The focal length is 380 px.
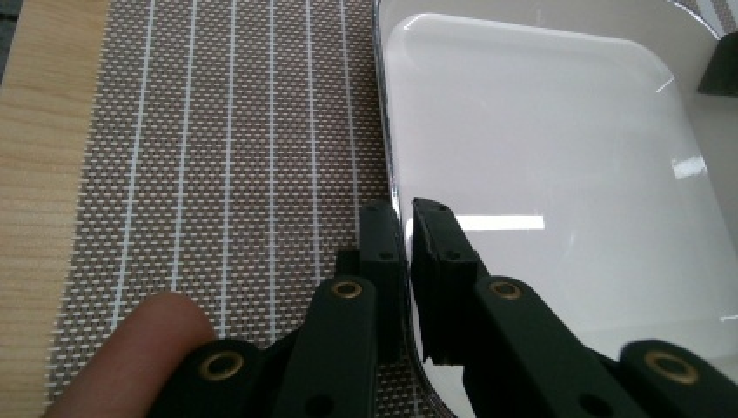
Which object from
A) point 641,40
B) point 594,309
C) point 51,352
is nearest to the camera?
point 51,352

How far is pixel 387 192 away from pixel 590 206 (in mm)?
74

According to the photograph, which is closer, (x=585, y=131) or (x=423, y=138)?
(x=423, y=138)

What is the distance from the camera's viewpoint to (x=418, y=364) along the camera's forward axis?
84 mm

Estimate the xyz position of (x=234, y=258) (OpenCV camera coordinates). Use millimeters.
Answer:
(-38, 14, 105)

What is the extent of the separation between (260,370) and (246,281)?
0.052 m

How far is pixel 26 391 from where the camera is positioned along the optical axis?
0.086 m

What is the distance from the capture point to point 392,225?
0.279ft

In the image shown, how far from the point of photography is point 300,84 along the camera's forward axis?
0.126m

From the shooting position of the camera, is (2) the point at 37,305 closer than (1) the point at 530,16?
Yes

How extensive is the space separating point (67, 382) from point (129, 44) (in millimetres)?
96

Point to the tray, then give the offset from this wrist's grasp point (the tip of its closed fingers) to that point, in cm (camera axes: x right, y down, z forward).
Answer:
(557,157), offset (5.9, -2.6, 2.3)

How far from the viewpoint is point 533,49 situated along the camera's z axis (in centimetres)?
15.5

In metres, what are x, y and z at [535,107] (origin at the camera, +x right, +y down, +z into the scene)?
(0.063, -0.039, 0.143)

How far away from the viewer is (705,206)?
0.502ft

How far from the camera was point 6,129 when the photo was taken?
0.102m

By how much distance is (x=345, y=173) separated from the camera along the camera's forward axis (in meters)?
0.120

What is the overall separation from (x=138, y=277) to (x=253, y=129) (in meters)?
0.053
